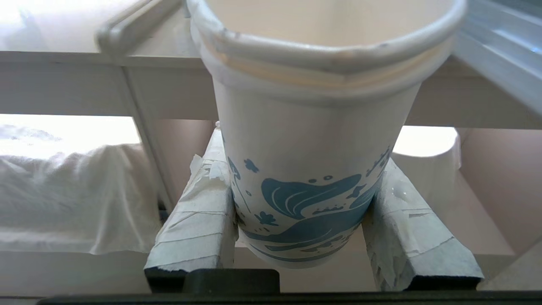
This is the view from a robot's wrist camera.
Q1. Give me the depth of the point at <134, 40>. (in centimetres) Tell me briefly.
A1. That's 37.5 cm.

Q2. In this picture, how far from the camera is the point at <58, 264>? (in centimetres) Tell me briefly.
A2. Approximately 76.7 cm.

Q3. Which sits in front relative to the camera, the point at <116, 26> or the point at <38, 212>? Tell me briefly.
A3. The point at <116, 26> sits closer.

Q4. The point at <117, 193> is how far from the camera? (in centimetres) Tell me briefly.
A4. That's 65.7 cm.

